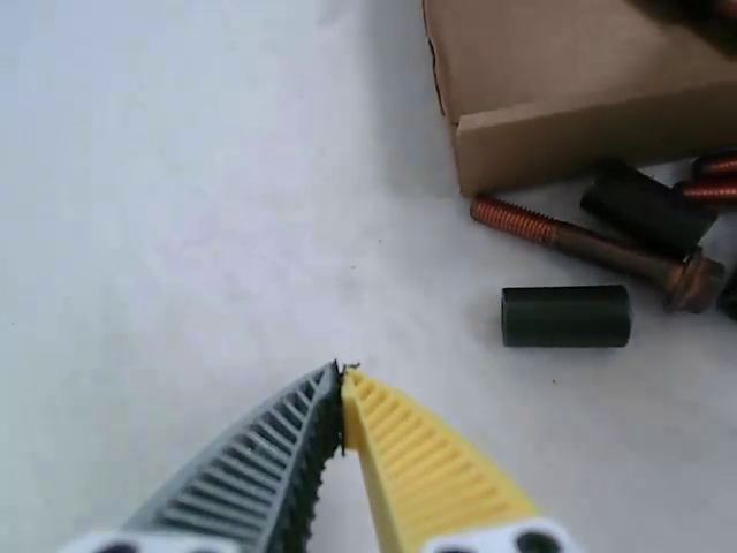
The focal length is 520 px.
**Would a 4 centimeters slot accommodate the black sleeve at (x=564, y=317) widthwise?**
Yes.

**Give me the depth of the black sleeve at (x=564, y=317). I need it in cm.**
15.0

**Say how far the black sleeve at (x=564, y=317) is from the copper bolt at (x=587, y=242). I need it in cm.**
2.8

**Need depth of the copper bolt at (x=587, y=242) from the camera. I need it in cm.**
16.2

